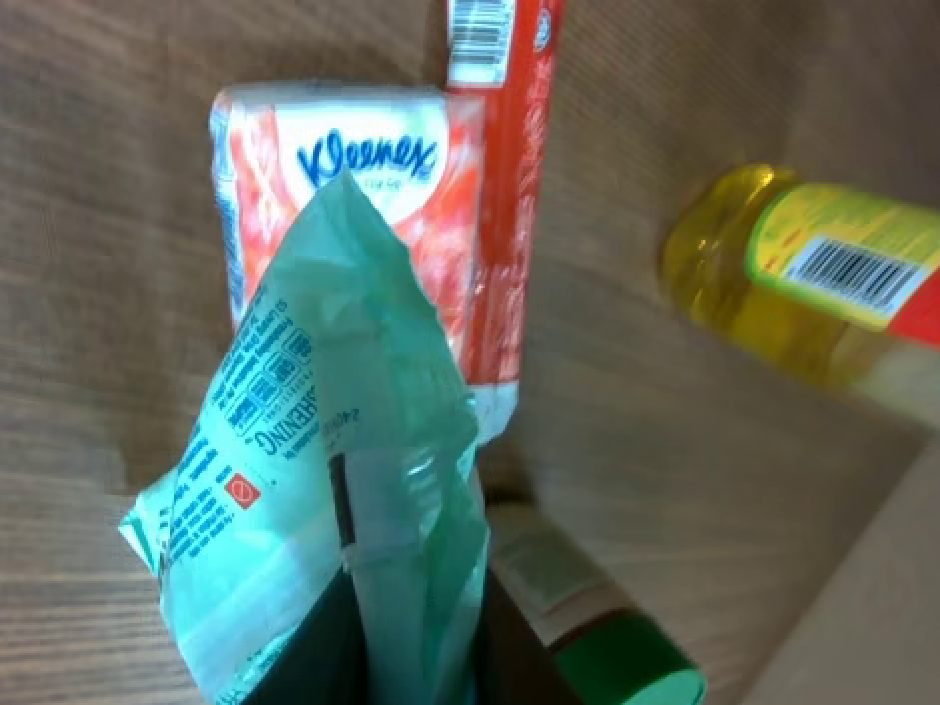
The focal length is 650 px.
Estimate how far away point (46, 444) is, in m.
0.150
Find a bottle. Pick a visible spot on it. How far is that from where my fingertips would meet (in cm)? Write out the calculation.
Where the fingertips would meet: at (415, 595), depth ~ 9.5 cm
Bottle: at (877, 292), depth ~ 17.0 cm
Ahead = object depth - fingertip depth = 17.0 - 9.5 = 7.5 cm
Right of the fingertips ~ 12.2 cm
Down from the fingertips ~ -5.2 cm
Straight-line distance = sqrt(ahead**2 + right**2 + down**2) = sqrt(7.5**2 + 12.2**2 + (-5.2)**2) = 15.2 cm
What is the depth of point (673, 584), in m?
0.362
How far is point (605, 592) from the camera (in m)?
0.208
